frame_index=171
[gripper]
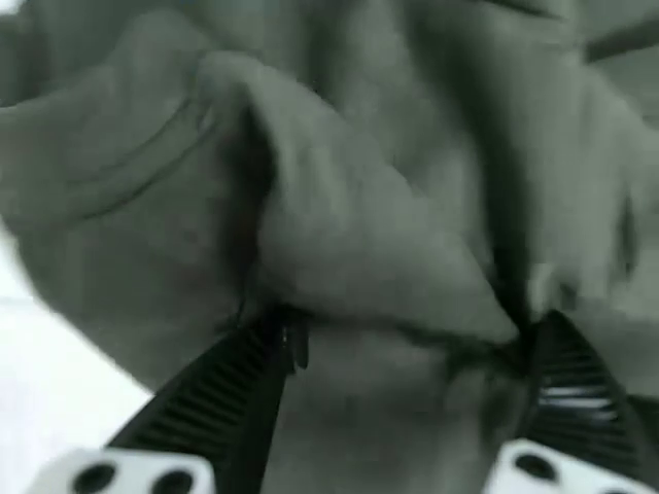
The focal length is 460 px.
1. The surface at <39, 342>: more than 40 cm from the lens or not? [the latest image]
No
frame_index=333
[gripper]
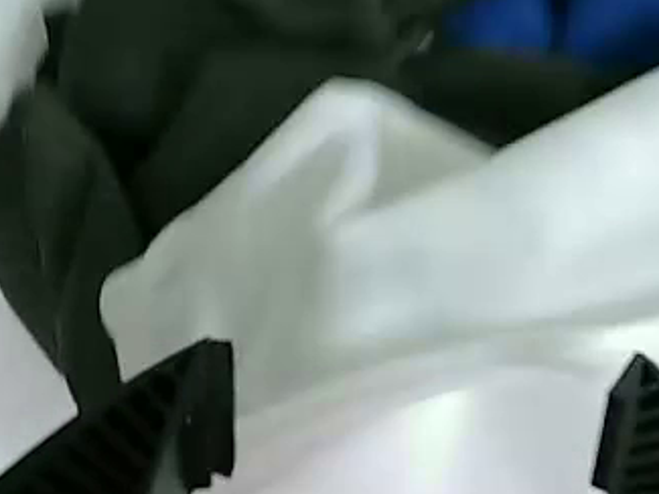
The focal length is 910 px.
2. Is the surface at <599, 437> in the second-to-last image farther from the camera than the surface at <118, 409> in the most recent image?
No
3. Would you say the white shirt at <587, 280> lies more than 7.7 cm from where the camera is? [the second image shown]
Yes
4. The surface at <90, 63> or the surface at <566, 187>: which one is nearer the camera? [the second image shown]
surface at <566, 187>
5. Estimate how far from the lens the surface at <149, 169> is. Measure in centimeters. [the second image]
22.4
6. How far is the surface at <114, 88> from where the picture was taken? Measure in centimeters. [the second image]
23.3
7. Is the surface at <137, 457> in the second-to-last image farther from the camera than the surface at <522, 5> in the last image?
No
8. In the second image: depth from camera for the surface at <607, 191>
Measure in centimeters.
15.5
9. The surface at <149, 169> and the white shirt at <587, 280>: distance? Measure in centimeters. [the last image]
11.4
